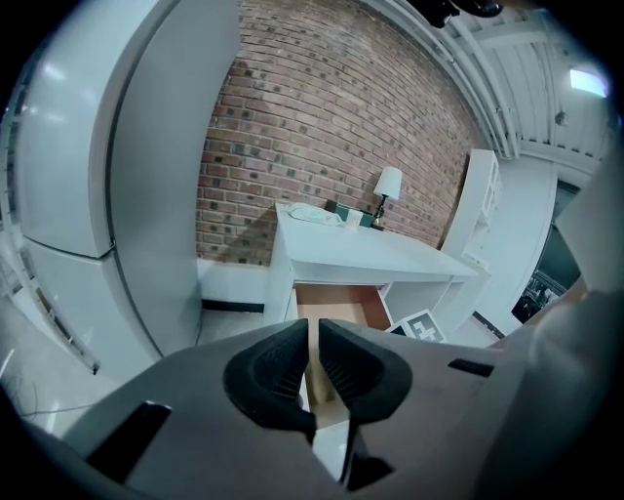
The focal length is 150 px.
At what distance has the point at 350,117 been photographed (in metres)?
0.699

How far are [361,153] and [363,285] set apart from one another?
0.814 meters

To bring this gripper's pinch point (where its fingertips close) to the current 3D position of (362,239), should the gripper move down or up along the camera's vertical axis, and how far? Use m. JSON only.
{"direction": "up", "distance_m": 0.084}

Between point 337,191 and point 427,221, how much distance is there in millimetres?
1078

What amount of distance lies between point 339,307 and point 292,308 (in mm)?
206

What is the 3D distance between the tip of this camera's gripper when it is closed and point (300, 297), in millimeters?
296

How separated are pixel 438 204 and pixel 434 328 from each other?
165.8cm

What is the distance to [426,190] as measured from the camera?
1.114 m

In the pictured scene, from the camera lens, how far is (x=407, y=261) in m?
0.444

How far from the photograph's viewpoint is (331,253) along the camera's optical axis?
306 millimetres

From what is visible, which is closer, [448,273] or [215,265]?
[448,273]

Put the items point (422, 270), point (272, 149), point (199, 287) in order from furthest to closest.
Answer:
point (199, 287), point (272, 149), point (422, 270)

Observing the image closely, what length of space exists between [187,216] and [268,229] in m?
0.434

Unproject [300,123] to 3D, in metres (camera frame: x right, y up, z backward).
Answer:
(-0.078, 0.668, -0.648)

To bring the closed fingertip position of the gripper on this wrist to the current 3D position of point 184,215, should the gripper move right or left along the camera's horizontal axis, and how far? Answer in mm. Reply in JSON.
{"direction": "left", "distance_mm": 579}

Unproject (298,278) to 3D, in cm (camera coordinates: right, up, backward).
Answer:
(-3.6, -6.7, -31.6)

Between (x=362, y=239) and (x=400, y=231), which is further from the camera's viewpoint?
(x=400, y=231)

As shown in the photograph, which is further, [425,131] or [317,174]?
[425,131]

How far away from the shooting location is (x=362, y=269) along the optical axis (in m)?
0.317

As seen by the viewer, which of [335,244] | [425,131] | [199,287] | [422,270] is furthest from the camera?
[425,131]

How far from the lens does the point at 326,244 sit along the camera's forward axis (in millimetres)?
345

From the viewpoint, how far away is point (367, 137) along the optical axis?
0.779 m

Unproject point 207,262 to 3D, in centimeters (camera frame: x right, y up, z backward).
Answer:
(-67.2, -8.7, -79.4)

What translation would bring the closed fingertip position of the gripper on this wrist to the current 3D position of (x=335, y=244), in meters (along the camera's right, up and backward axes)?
(0.044, 0.063, -0.257)

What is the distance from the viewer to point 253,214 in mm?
782

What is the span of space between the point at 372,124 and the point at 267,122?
65.4cm

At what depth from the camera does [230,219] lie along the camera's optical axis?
2.466ft
